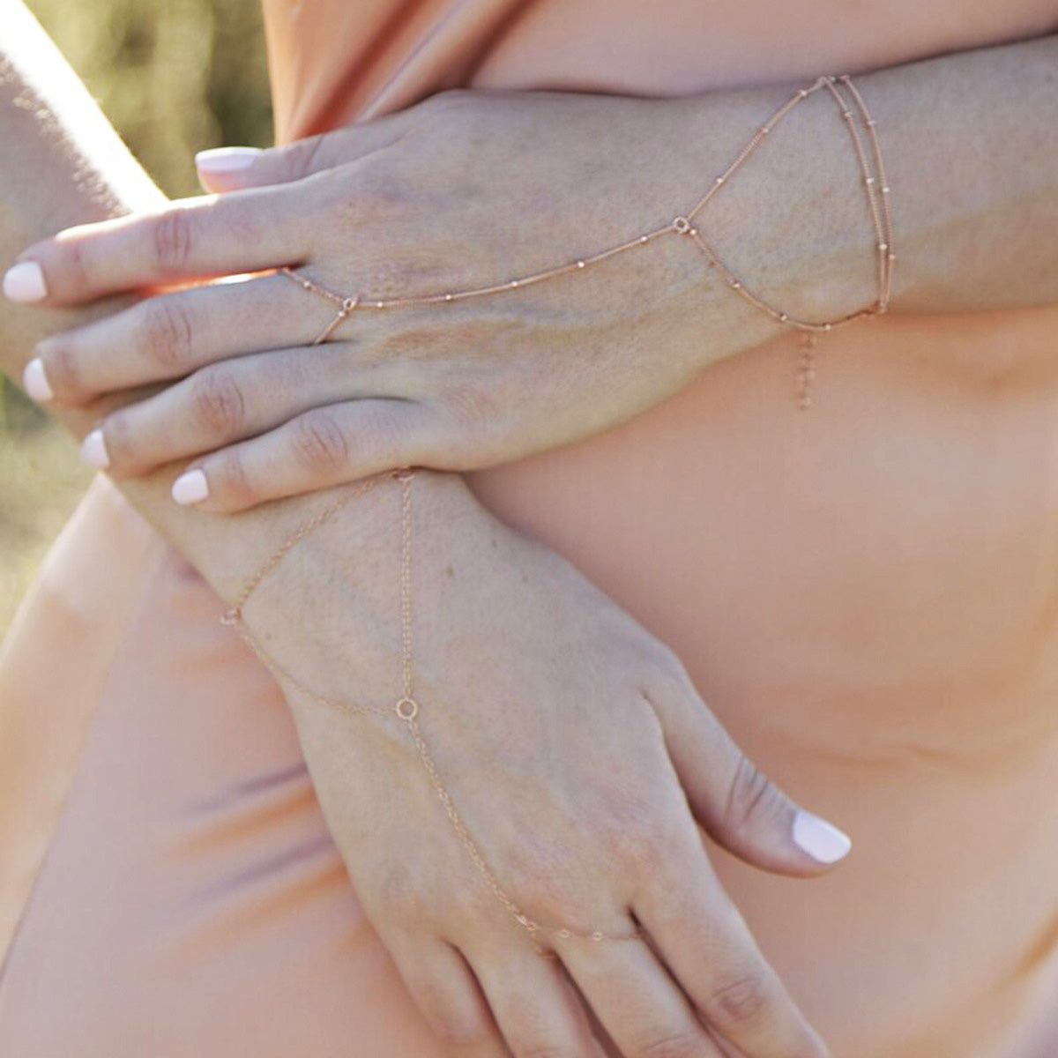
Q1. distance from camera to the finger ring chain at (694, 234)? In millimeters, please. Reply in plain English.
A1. Measured from the camera, the finger ring chain at (694, 234) is 608 mm away.

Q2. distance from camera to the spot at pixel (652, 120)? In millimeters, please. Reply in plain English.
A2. Measured from the camera, the spot at pixel (652, 120) is 612 mm away.

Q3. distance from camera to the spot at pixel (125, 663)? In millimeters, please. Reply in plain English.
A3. Measured from the camera, the spot at pixel (125, 663) is 634 mm away.

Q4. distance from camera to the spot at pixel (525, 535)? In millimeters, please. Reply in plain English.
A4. Measured from the camera, the spot at pixel (525, 535) is 612 mm away.

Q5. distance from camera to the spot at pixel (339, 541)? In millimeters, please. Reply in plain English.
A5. Measured from the camera, the spot at pixel (339, 541) is 597 mm away.

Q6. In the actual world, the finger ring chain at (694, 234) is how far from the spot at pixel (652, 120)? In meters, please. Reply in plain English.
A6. A string stretched from the finger ring chain at (694, 234) to the spot at pixel (652, 120) would measure 0.028 m.

